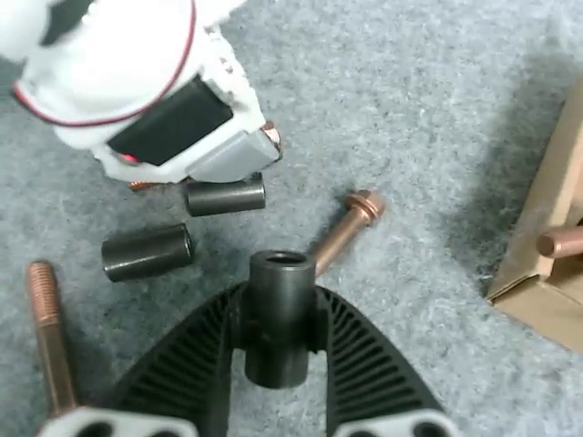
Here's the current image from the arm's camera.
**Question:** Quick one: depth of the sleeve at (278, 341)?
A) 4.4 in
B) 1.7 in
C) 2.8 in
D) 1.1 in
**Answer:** A)

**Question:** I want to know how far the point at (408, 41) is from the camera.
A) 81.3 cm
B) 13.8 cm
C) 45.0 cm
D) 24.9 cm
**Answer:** D)

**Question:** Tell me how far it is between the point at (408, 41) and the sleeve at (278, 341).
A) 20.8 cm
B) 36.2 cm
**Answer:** A)

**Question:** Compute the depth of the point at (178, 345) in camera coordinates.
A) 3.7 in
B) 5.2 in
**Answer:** A)

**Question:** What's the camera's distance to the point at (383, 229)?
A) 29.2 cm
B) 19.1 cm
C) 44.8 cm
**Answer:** B)

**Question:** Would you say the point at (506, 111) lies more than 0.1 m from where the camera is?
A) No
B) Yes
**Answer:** B)

